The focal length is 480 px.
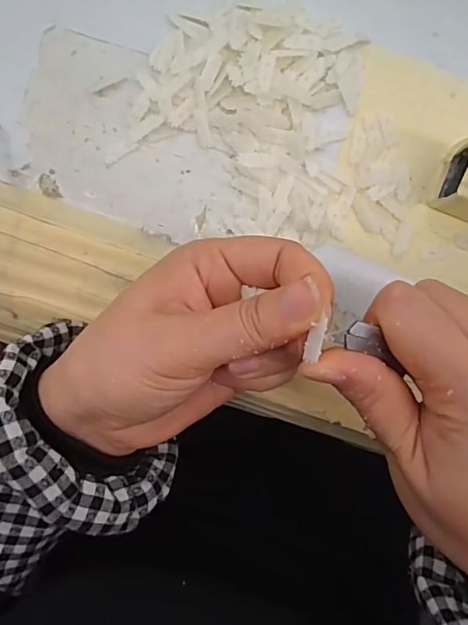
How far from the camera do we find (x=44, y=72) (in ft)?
0.80

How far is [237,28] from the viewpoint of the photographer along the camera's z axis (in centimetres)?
23.7

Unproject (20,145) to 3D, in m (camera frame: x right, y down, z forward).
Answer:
(-0.109, -0.086, 0.247)

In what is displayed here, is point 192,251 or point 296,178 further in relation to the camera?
point 296,178

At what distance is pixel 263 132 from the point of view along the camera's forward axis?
23.8 centimetres

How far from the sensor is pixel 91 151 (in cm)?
24.6

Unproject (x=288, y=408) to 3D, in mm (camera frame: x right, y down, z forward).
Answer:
(28, 49, 253)

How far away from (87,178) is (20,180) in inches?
1.36

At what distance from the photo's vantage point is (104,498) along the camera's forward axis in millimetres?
203

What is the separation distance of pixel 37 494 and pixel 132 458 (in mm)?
51

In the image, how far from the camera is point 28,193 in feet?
0.81

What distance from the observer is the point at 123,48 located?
24.4cm

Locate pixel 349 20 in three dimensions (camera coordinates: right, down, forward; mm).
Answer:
(61, -154, 243)

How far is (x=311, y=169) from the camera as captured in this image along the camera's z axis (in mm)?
243

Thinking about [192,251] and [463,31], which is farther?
[463,31]

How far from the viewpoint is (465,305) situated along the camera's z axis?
6.91 inches

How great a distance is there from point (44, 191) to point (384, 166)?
176mm

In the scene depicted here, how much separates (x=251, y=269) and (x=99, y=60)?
14.6 cm

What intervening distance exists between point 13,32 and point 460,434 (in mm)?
276

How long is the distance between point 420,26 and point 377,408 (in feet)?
0.68
